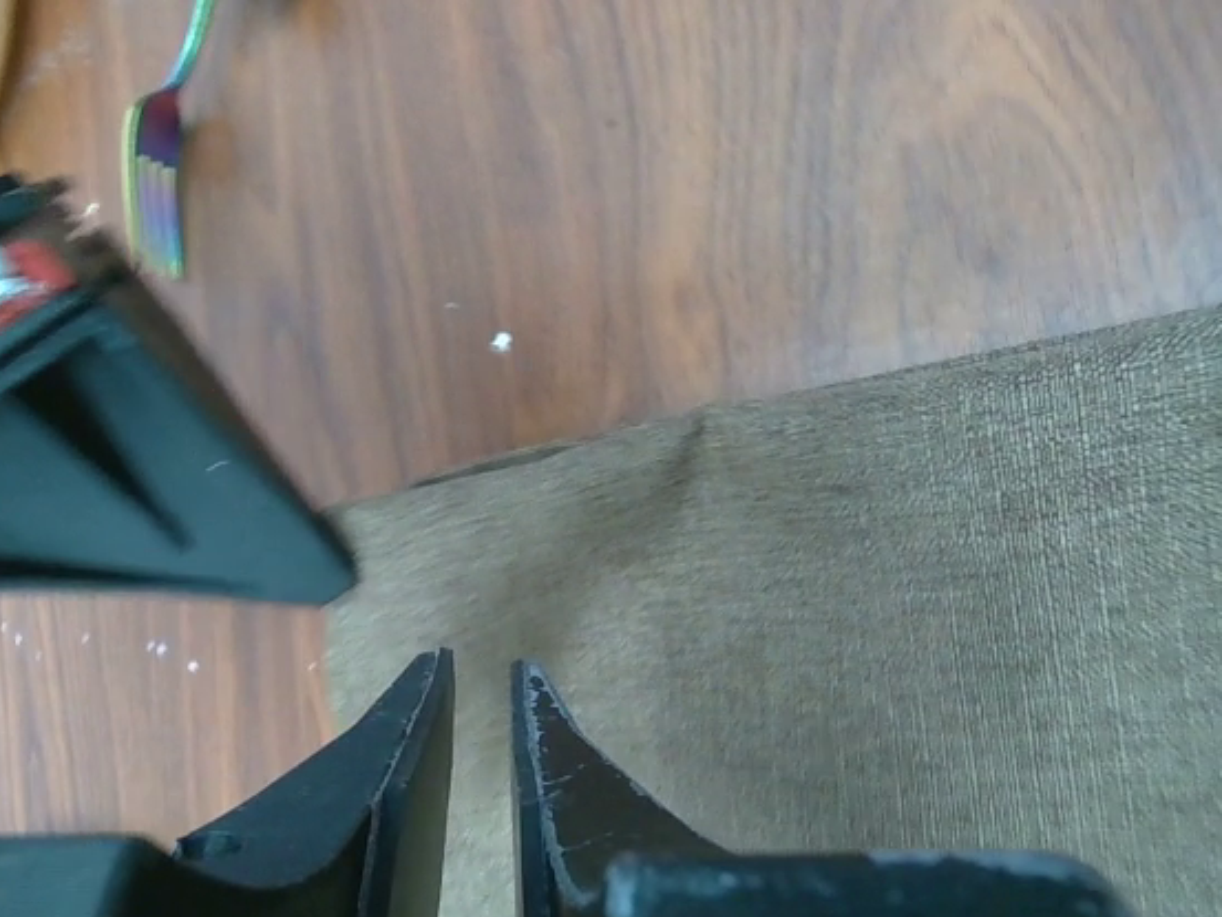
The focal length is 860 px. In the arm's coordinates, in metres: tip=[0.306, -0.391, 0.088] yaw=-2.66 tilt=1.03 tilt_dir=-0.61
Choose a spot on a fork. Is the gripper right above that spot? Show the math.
Fork: pixel (153, 131)
Where the gripper would land: (664, 648)
Gap right in the picture ≈ -0.180 m
Gap up in the picture ≈ 0.166 m
Picture right, in the arm's axes = (cos(yaw), sin(yaw)) = (cos(-2.66), sin(-2.66)) = (-0.886, -0.463)
Picture up, in the arm's axes = (-sin(yaw), cos(yaw)) = (0.463, -0.886)
Move = gap right * picture right + gap up * picture up = -0.180 * (-0.886, -0.463) + 0.166 * (0.463, -0.886) = (0.236, -0.064) m
Goal = tip + move = (0.306, -0.391) + (0.236, -0.064) = (0.542, -0.455) m
Distance to move = sqrt(0.236^2 + (-0.064)^2) = 0.245 m
Lined up (within 0.02 m)? 0.245 >= 0.02, so no
